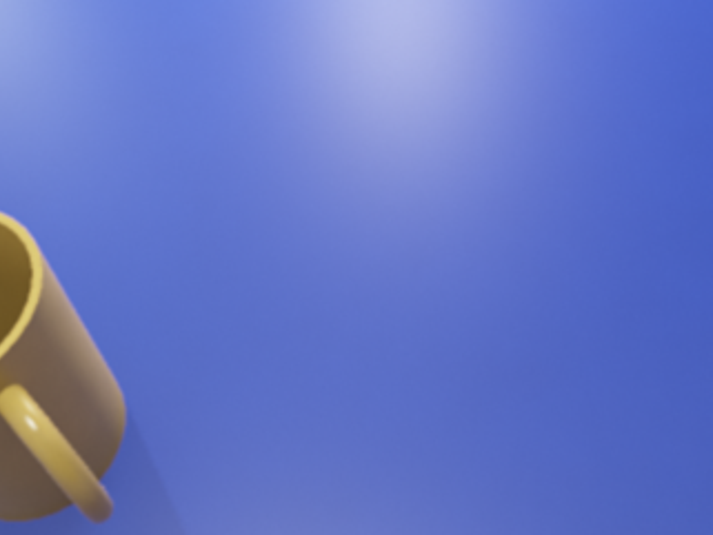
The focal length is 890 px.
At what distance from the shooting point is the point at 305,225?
418mm

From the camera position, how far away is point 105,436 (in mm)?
343

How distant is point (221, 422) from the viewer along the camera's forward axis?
36.2 centimetres

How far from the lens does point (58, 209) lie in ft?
1.422

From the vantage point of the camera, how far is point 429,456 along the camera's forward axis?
1.147ft

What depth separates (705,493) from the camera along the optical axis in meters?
0.336

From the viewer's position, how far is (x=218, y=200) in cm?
43.0
